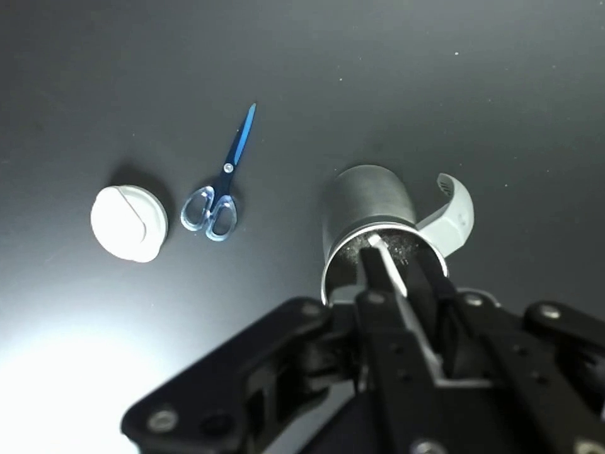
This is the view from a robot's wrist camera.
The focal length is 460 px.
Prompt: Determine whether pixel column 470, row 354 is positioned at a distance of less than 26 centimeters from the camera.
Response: yes

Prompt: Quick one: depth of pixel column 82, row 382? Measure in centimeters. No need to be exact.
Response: Roughly 62 centimeters from the viewpoint.

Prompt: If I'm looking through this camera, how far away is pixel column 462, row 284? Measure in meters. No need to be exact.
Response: I'd say 0.55 meters.

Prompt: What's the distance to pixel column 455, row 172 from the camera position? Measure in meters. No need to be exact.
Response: About 0.51 meters.

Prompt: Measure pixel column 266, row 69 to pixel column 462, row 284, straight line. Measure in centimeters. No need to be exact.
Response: About 33 centimeters apart.

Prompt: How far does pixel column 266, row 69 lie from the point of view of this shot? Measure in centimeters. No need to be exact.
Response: About 50 centimeters.

